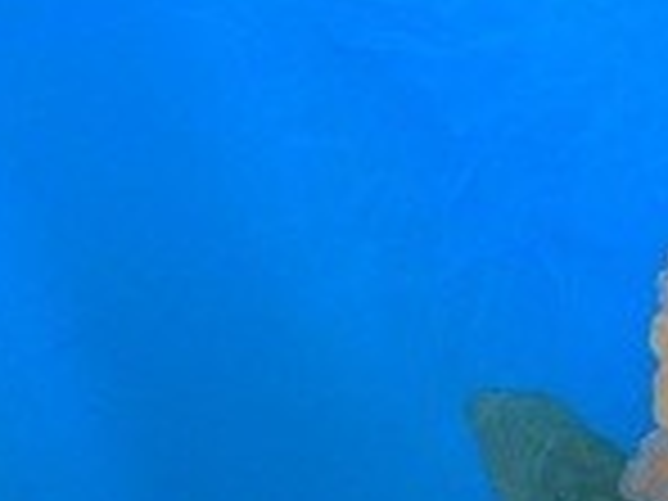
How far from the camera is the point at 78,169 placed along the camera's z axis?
0.375ft

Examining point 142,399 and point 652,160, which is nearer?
point 142,399

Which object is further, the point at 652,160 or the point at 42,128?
the point at 652,160

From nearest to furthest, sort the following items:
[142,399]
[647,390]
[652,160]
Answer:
[142,399]
[647,390]
[652,160]

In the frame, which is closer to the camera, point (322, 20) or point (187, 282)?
point (187, 282)

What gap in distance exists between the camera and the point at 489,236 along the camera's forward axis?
13.0cm

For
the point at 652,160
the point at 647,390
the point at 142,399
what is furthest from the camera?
the point at 652,160

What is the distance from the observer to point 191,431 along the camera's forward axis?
0.101 m

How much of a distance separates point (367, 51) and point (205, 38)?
0.079 ft

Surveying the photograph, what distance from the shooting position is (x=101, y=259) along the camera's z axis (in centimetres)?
10.8

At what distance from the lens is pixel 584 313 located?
0.128 metres

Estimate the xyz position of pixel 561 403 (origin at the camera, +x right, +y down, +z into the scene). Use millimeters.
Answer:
(27, 18, 119)

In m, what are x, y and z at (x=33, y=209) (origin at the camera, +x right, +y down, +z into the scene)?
(-0.034, -0.005, 0.109)

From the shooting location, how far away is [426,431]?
111mm

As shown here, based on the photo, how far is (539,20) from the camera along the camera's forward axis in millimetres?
156

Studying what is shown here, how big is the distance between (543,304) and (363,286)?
2.5 centimetres

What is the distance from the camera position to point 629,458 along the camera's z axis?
0.118m

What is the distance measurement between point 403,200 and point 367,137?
1.1cm

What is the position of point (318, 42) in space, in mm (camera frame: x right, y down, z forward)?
(-2, -29, 139)

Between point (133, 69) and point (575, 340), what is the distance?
66 millimetres

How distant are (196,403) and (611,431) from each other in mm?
51

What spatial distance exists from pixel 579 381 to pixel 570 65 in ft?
0.179

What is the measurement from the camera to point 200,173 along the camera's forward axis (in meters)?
0.120
